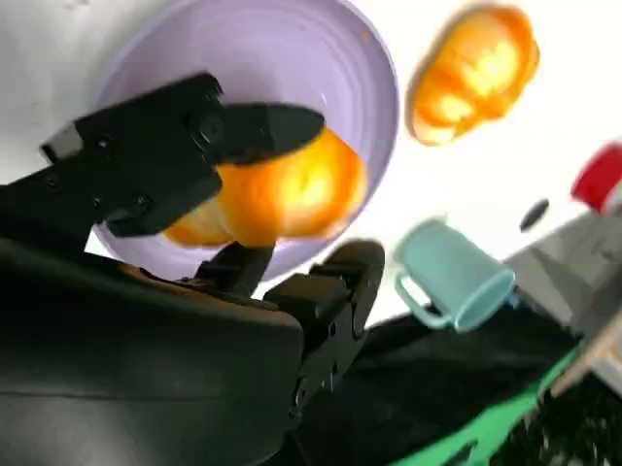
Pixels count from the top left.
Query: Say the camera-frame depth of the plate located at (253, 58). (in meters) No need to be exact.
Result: 0.20
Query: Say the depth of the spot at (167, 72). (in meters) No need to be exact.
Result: 0.18
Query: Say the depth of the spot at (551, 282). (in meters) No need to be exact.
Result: 1.92
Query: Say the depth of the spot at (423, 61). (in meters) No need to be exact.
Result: 0.27
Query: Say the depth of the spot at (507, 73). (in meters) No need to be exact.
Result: 0.26
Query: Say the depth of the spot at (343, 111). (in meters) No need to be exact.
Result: 0.25
